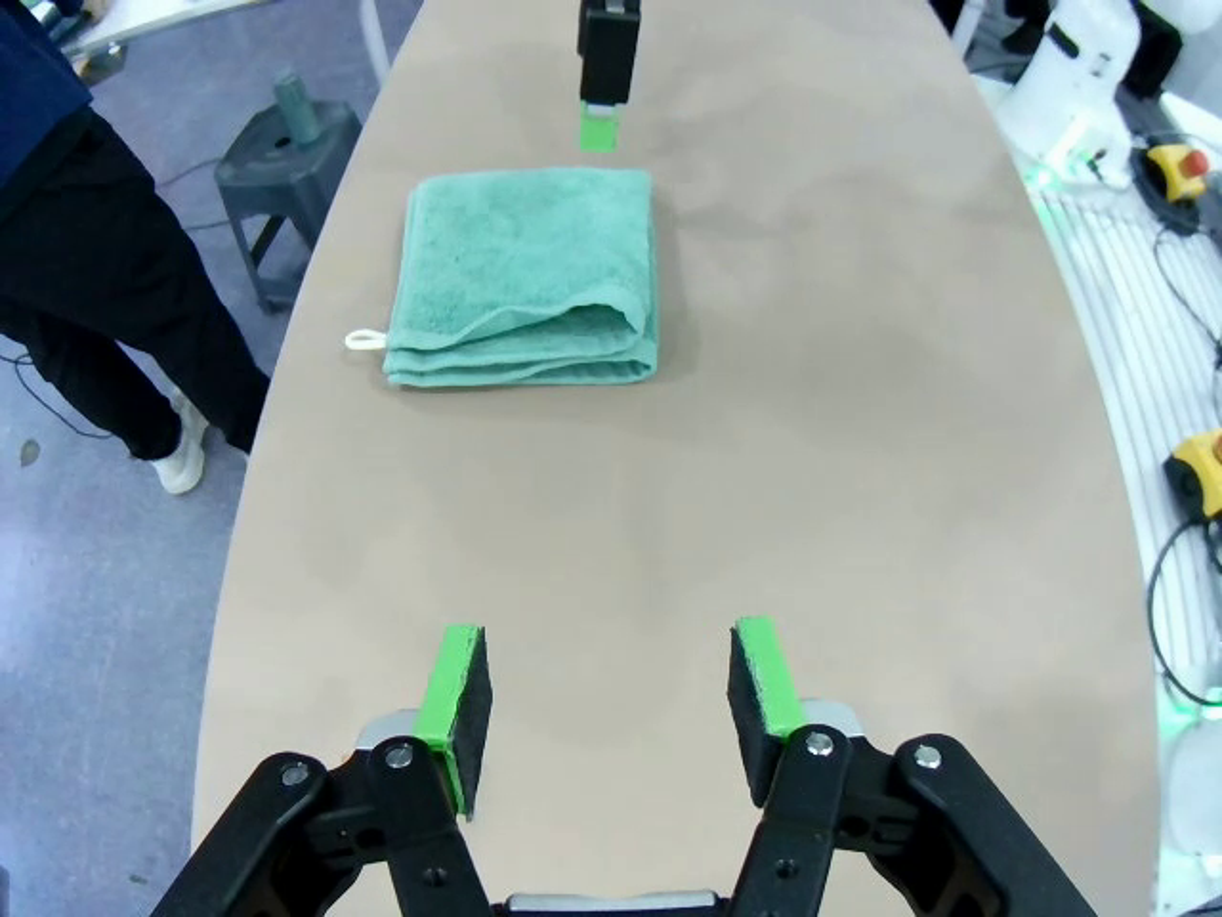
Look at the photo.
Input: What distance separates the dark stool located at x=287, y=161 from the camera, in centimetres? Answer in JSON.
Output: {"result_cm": 115.9}
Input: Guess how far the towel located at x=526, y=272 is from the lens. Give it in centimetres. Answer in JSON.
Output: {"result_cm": 44.4}
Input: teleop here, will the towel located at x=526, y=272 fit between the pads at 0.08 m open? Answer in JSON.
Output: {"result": false}
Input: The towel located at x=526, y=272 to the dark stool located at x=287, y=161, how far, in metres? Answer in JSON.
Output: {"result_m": 1.030}
